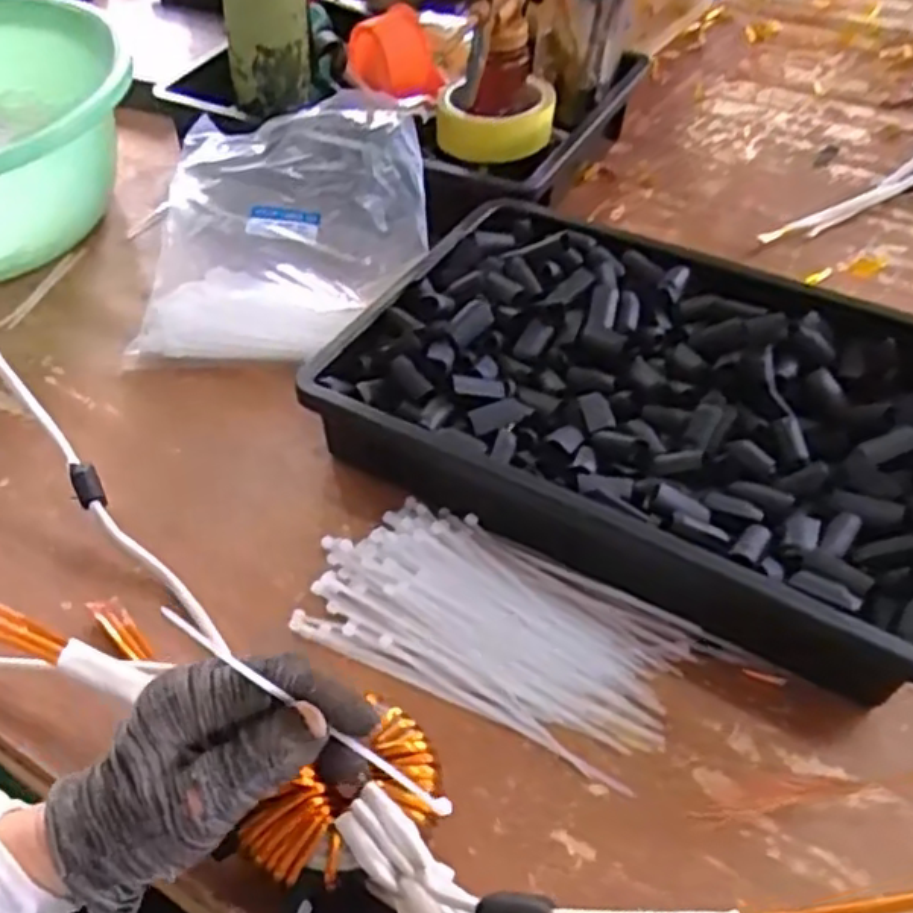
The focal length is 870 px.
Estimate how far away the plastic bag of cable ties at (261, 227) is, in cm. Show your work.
Opposite edges: (159, 227), (427, 227)
Actual size ≈ 20.3 cm
Size in pixels = 427 - 159 = 268 px
Depth = focal length × actual size / size in pixels = 870 × 20.3 / 268 = 65.9 cm
